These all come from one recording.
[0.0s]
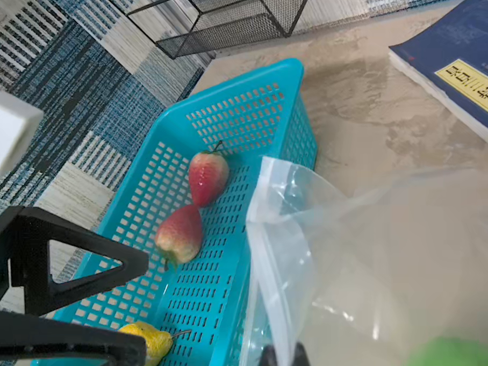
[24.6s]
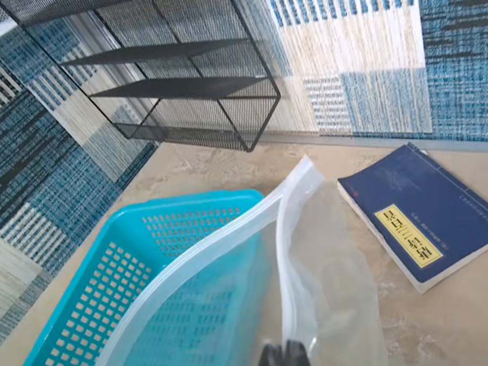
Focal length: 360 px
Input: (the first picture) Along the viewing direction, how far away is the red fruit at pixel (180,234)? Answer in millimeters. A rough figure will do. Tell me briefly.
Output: Somewhere near 458 mm.
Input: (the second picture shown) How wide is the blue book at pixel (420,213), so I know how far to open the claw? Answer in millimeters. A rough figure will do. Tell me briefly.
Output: About 181 mm.
